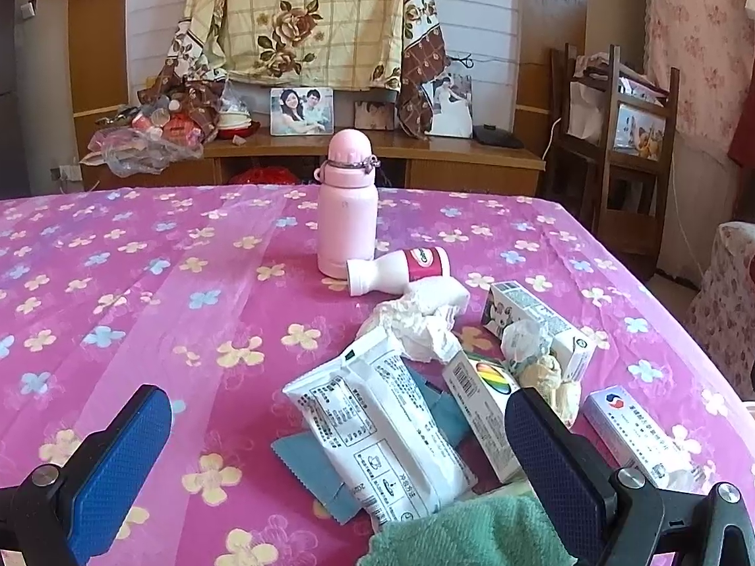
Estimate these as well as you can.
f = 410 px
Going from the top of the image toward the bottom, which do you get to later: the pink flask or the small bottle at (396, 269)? The small bottle.
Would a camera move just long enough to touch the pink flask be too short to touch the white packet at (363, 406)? No.
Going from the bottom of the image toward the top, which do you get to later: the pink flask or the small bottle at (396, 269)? The pink flask.
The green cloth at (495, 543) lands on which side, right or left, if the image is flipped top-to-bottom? Right.
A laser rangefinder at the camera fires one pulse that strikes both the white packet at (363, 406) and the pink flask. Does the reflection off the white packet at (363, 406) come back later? No.
